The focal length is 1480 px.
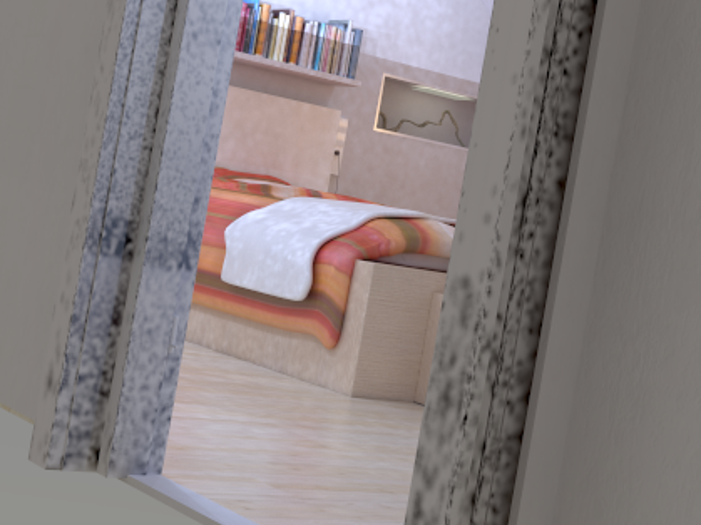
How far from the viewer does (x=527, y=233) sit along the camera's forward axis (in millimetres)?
1624

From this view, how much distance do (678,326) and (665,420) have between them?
3.9 inches

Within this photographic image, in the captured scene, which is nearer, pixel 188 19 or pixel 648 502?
pixel 648 502

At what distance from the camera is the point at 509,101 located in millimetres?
1531

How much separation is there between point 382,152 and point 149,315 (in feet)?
17.5

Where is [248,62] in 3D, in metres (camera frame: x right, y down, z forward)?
(-0.48, -0.94, 6.97)

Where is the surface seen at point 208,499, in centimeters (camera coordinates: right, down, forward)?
(-22, 36, 227)

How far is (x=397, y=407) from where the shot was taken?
12.7 feet

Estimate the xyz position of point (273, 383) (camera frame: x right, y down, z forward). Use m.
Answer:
(-0.20, 0.32, 3.93)

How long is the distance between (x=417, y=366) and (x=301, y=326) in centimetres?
34

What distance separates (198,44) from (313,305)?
1.79 metres

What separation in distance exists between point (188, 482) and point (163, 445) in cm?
7

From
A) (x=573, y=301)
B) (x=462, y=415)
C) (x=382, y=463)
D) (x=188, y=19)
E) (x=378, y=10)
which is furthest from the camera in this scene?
(x=378, y=10)

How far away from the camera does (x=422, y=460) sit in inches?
62.0

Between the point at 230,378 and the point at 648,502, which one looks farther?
the point at 230,378

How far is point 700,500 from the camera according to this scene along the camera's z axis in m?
1.49

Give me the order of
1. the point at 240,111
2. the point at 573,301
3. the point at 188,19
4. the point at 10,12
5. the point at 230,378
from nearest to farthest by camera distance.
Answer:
1. the point at 573,301
2. the point at 188,19
3. the point at 10,12
4. the point at 230,378
5. the point at 240,111

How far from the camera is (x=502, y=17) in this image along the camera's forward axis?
156 centimetres

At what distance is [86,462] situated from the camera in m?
2.35

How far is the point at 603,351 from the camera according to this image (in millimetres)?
1620

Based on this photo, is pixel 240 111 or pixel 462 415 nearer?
pixel 462 415

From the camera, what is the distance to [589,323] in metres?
1.64

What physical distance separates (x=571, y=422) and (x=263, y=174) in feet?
18.2
